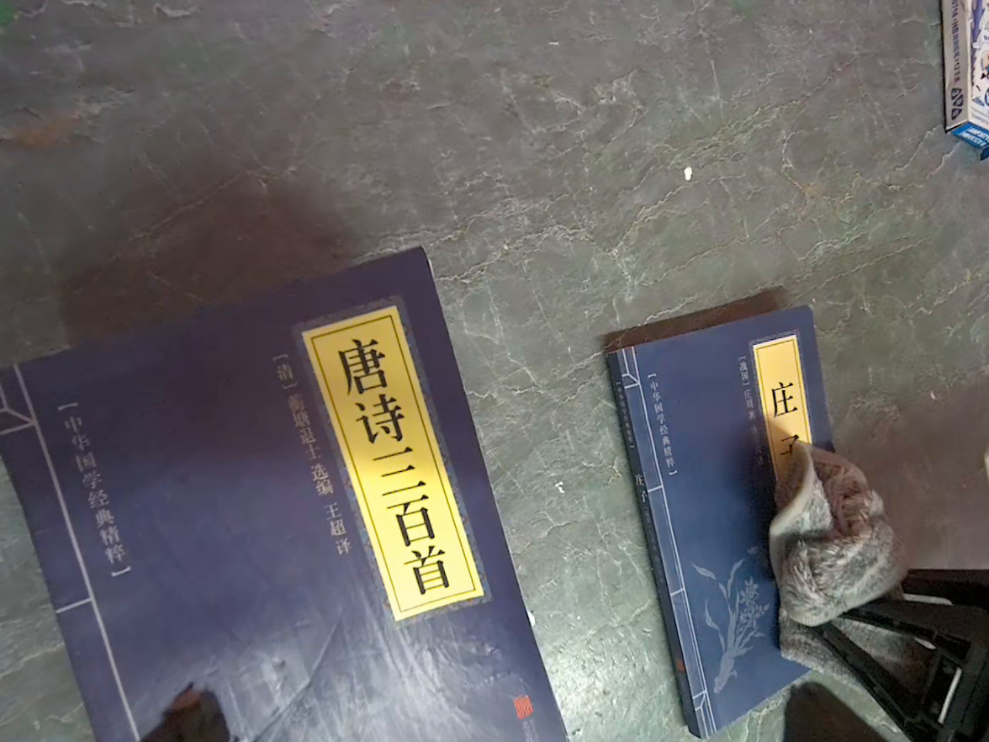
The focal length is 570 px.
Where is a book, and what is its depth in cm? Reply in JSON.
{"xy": [247, 467], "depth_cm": 17.0}
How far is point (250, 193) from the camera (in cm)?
23.0
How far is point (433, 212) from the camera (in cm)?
26.0
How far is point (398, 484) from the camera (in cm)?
17.6
